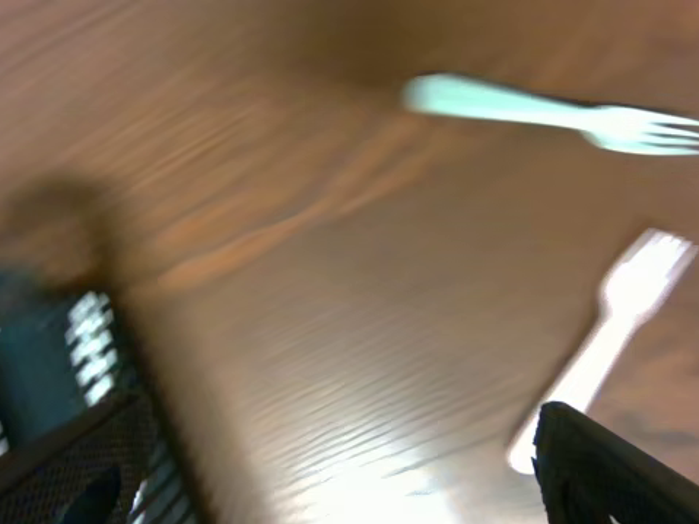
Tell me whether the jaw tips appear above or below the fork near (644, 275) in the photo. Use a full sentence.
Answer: In the photo, the jaw tips are below the fork near (644, 275).
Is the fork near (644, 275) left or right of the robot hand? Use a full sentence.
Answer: To line up with the fork near (644, 275), the gripper must shift right.
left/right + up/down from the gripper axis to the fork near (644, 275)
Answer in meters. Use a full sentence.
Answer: It's 0.176 meters right and 0.050 meters down in the gripper's frame.
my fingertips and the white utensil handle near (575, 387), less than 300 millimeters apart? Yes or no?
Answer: yes
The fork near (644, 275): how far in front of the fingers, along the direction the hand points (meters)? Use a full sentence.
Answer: The gripper's remaining advance to be level with the fork near (644, 275) is 0.176 meters.
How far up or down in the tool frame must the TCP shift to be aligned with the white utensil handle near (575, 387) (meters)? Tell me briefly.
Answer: Shift 0.114 meters down.
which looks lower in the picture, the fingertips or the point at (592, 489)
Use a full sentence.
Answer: In the picture, the point at (592, 489) appears lower than the fingertips.
